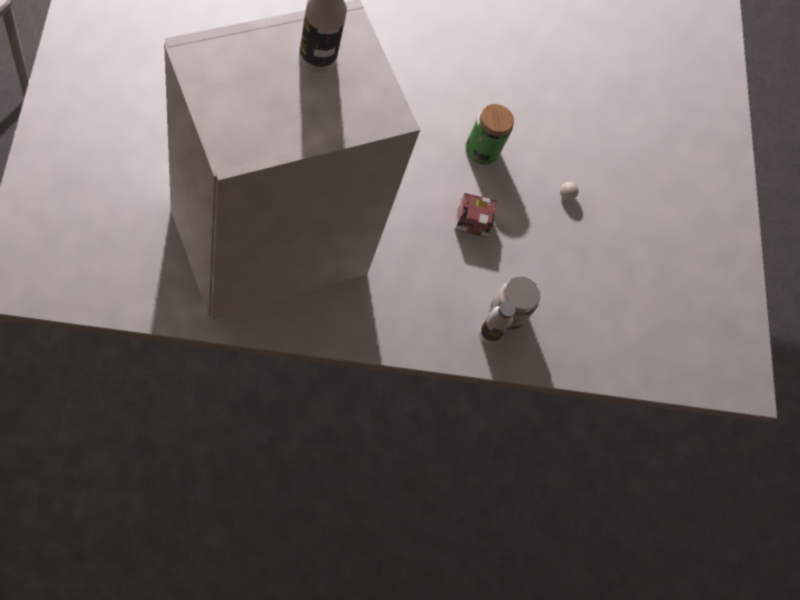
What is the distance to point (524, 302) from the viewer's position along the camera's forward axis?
193.5cm

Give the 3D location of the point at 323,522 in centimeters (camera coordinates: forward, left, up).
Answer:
(267.1, 20.1, -58.6)

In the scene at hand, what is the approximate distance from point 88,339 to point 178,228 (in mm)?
928

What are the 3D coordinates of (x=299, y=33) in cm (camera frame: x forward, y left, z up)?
(157.6, 15.6, 41.4)

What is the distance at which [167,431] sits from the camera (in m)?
2.69

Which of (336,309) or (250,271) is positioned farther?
(336,309)

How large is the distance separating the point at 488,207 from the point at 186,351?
110.7 centimetres

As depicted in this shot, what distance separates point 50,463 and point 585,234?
1477 mm

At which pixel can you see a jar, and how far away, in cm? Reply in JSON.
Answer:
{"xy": [520, 298], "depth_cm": 193.7}

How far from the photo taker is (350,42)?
1587 mm

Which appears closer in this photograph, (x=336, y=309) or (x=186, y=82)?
(x=186, y=82)

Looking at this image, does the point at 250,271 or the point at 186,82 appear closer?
the point at 186,82

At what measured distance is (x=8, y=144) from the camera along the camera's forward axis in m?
2.94

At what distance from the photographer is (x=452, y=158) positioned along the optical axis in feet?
7.08

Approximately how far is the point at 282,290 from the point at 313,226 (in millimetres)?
243

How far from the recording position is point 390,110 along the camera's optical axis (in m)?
1.55

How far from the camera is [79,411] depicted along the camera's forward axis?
2670 millimetres

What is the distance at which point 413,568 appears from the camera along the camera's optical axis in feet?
8.75
